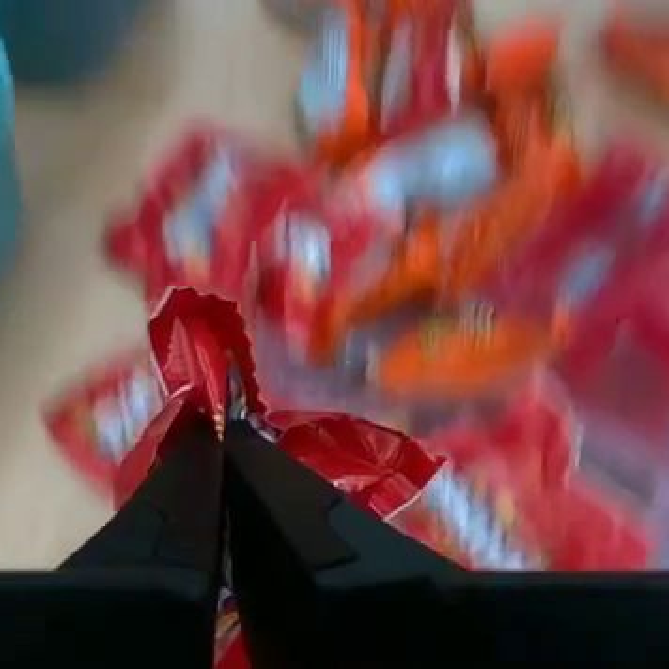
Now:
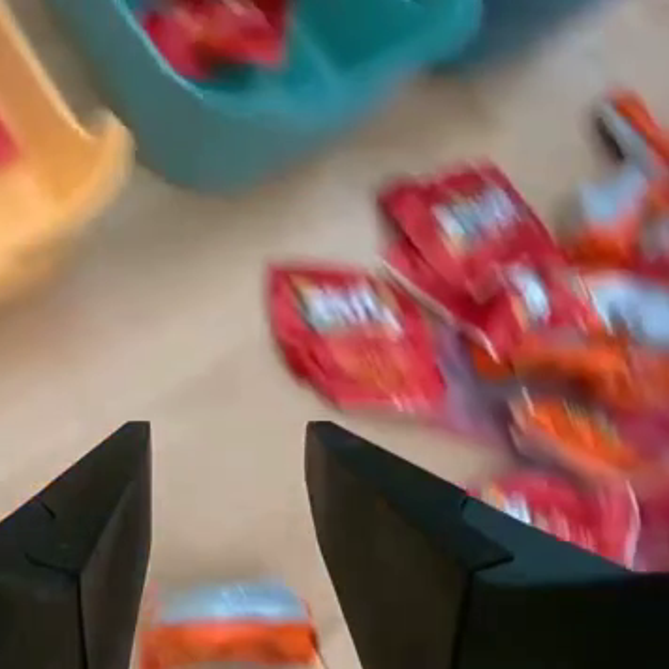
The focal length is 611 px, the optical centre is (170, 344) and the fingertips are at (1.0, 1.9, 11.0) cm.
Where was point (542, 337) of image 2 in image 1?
[342, 284]
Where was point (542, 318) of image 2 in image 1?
[325, 271]
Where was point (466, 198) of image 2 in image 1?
[188, 187]
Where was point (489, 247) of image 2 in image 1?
[235, 227]
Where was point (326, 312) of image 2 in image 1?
[111, 433]
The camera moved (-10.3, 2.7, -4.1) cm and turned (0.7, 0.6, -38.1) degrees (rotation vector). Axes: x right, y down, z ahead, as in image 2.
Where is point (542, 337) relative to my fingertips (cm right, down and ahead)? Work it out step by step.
In image 1: (342, 284)
Lens distortion: small
Without the rotation = (342, 284) rotated by (-0.7, -0.6, 38.1) degrees = (334, 408)
Parallax in x = 334 - 542 = -208 px
Pixels from centre = 334 - 170 = 164 px
Depth = (focal length · move right - pixels from centre · move ahead) / parallax = (611 · (-10.3) - 164 · (-4.1)) / (-208) = (-6293.3 - (-672.4)) / (-208) = -5620.9 / (-208) = 27.0 cm
Right of the camera ≈ 16.6 cm
Down from the camera ≈ -0.3 cm
Offset = (right, down, depth) - fingertips = (16.6, -0.3, 27.0) - (1.0, 1.9, 11.0) = (15.6, -2.2, 16.0) cm
If I closed now, would that point be between the fingertips? no
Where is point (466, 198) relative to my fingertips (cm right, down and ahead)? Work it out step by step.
In image 1: (188, 187)
Lens distortion: small
Without the rotation = (188, 187) rotated by (-0.7, -0.6, 38.1) degrees = (272, 237)
Parallax in x = 272 - 466 = -194 px
Pixels from centre = 272 - 170 = 102 px
Depth = (focal length · move right - pixels from centre · move ahead) / parallax = (611 · (-10.3) - 102 · (-4.1)) / (-194) = (-6293.3 - (-418.2)) / (-194) = -5875.1 / (-194) = 30.3 cm
Right of the camera = (x - centre x) · depth / focal length = (466 - 170) · 30.3 / 611 = 14.7 cm
Down from the camera = (y - centre y) · depth / focal length = (198 - 344) · 30.3 / 611 = -7.2 cm
Offset = (right, down, depth) - fingertips = (14.7, -7.2, 30.3) - (1.0, 1.9, 11.0) = (13.7, -9.1, 19.3) cm
If I closed now, would that point be between the fingertips? no
